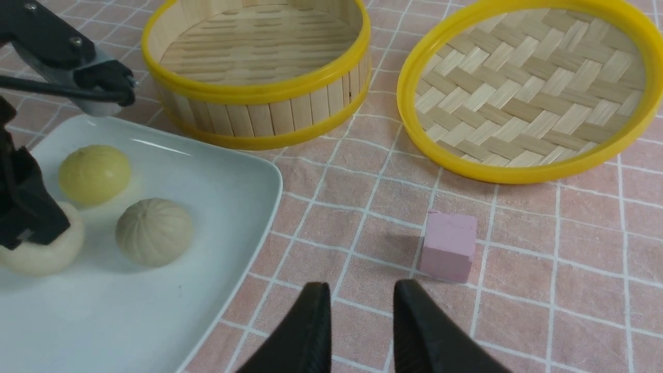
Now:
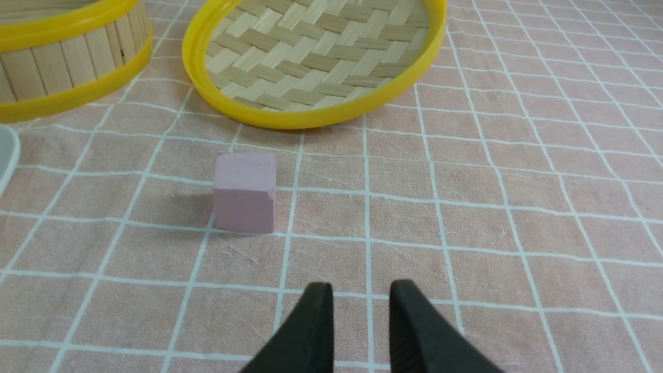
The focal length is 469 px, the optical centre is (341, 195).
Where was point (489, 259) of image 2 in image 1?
out of view
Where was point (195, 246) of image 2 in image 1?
hidden
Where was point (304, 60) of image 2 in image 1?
[506, 105]
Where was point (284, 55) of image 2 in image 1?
[487, 98]
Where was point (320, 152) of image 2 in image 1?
[513, 206]
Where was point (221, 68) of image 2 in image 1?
[428, 108]
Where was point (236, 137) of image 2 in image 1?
[437, 181]
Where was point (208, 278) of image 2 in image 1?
hidden
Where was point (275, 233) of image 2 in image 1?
[468, 284]
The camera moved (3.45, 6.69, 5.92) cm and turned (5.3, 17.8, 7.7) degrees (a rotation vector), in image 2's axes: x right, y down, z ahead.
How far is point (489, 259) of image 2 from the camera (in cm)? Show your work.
Match in image 1: out of view, so can't triangulate
Estimated depth: about 28.3 cm
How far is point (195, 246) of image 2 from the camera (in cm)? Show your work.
Match in image 1: hidden, so can't triangulate
Estimated depth: about 27.1 cm
